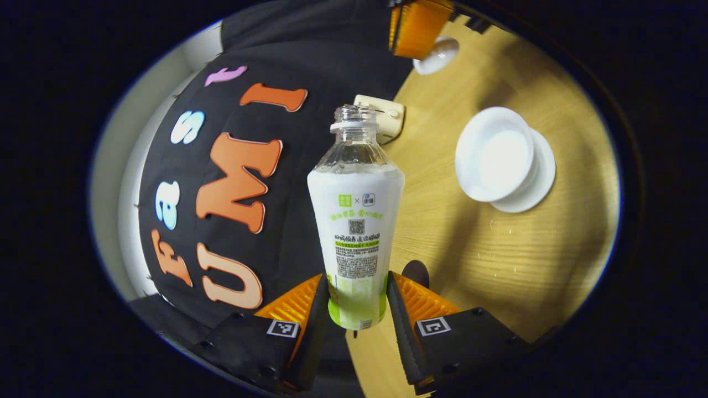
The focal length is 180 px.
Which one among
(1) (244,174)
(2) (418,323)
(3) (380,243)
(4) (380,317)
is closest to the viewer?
(2) (418,323)

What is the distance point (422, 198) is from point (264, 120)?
2.090ft

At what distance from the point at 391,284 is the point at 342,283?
0.038m

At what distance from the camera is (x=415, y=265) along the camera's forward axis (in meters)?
0.291

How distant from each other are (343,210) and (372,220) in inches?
0.66

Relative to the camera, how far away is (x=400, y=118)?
0.439 meters

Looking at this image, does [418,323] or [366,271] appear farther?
[366,271]

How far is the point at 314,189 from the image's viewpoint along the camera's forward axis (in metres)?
0.096

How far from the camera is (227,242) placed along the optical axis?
1.616ft

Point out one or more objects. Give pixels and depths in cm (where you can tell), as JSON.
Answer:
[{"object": "open teacup", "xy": [495, 154]}, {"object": "desk", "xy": [498, 260], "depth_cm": 12.7}, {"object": "water bottle", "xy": [355, 220]}]

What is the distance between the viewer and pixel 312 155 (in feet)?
1.922

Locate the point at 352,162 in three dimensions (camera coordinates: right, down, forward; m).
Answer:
(0.000, -0.023, 0.092)

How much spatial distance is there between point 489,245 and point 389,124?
0.419 meters

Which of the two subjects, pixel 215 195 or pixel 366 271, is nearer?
pixel 366 271

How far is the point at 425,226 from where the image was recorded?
0.296 metres

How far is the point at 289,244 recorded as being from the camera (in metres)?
0.540

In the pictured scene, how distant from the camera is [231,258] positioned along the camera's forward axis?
1.599 ft

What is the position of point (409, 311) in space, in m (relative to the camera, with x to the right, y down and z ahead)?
(0.033, 0.074, 0.082)
